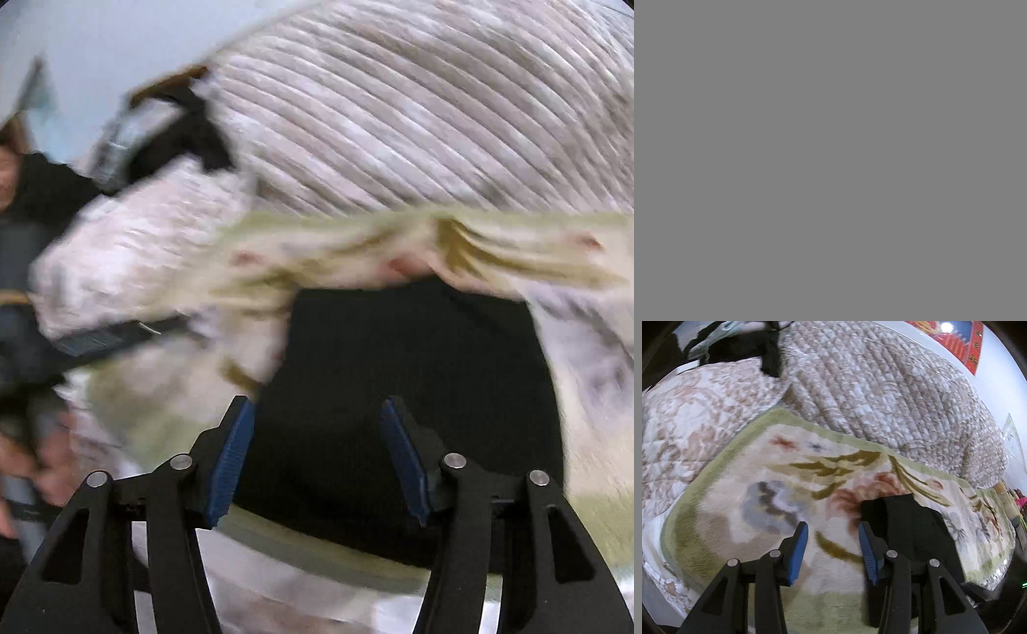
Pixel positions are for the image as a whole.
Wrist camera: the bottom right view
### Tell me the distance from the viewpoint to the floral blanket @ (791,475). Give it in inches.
About 9.5 inches from the camera.

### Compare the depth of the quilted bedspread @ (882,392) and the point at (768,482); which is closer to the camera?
It's the point at (768,482).

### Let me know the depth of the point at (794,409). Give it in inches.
It's 16.9 inches away.

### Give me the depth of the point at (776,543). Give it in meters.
Roughly 0.152 meters.

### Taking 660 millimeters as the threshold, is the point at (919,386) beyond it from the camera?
no

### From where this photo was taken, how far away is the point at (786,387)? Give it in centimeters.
Depth: 36.5 centimeters.

